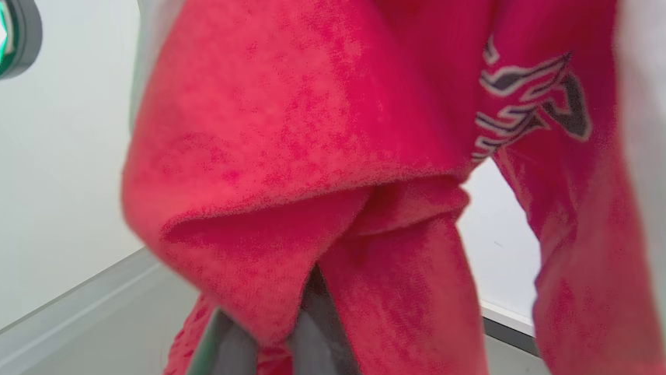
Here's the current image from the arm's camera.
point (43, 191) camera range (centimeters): 60
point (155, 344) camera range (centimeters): 70
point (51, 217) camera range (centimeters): 62
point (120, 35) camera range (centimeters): 67
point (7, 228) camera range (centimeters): 56
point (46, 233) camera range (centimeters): 62
